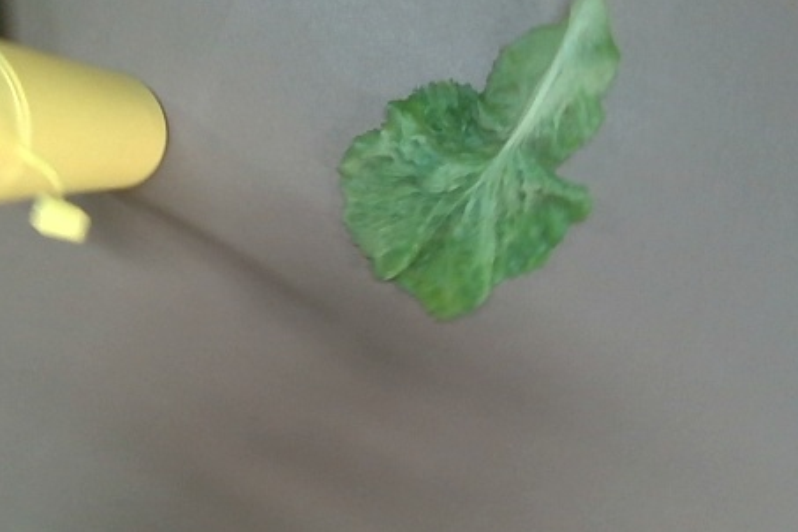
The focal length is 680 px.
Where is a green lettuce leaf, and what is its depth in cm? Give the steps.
Position in the image: (458, 205)
Edges: (362, 249), (599, 104)
Size in the image = √((599 - 362)² + (249 - 104)²) = 278 px
Physical size ≈ 14.2 cm
Distance = focal length × physical size / size in the image = 680 × 14.2 / 278 = 34.7 cm
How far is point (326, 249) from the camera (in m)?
0.39
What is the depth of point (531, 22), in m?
0.34
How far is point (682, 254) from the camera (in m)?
0.36
